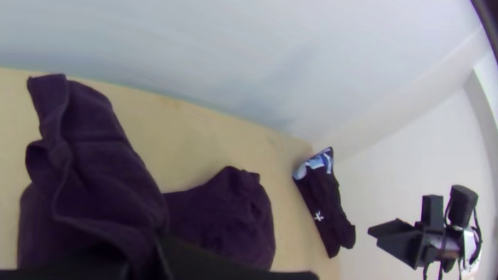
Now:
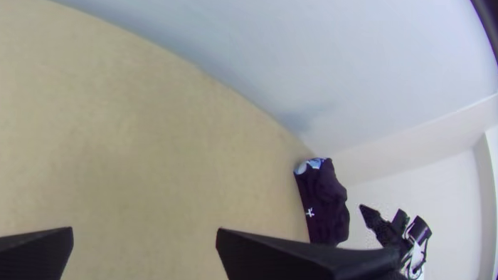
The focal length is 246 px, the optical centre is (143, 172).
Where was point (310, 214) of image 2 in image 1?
[319, 217]
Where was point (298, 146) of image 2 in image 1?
[293, 146]
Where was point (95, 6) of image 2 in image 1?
[14, 53]
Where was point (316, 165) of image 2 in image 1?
[318, 164]
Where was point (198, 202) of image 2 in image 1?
hidden
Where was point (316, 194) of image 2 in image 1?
[322, 195]
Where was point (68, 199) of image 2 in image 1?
out of view
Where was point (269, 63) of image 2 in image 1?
[241, 64]
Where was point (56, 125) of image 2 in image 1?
out of view
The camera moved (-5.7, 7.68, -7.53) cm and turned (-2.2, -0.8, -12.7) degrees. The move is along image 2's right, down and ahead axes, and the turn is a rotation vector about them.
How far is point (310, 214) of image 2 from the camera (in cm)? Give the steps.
In image 1: (319, 217)
Lens distortion: too large to triangulate
Estimated depth ≈ 59.8 cm
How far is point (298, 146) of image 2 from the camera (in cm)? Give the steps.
In image 1: (293, 146)
Lens distortion: too large to triangulate
Estimated depth ≈ 68.9 cm
